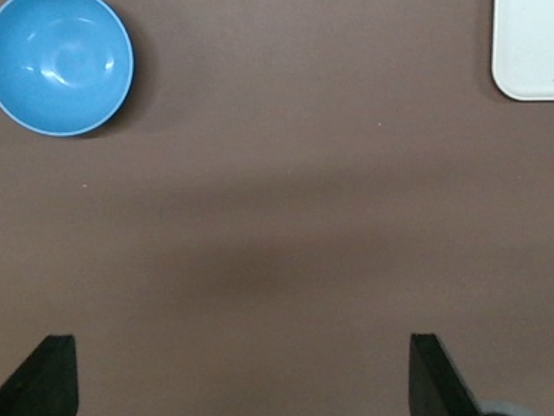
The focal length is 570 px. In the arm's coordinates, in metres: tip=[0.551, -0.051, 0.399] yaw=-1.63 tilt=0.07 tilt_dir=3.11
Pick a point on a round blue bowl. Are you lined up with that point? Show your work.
Round blue bowl: at (58, 54)
Spot straight below the gripper: (269, 133)
Offset right in the image: about -0.198 m
Offset up in the image: about 0.082 m
Image right, in the arm's axes = (cos(yaw), sin(yaw)) = (cos(-1.63), sin(-1.63)) = (-0.059, -0.998)
Image up, in the arm's axes = (-sin(yaw), cos(yaw)) = (0.998, -0.059)
Move = offset right * image right + offset up * image up = -0.198 * (-0.059, -0.998) + 0.082 * (0.998, -0.059) = (0.094, 0.193) m
Goal = tip + move = (0.551, -0.051) + (0.094, 0.193) = (0.645, 0.142) m
Distance to move = sqrt(0.094^2 + 0.193^2) = 0.215 m
Lined up (within 0.02 m)? 0.215 >= 0.02, so no
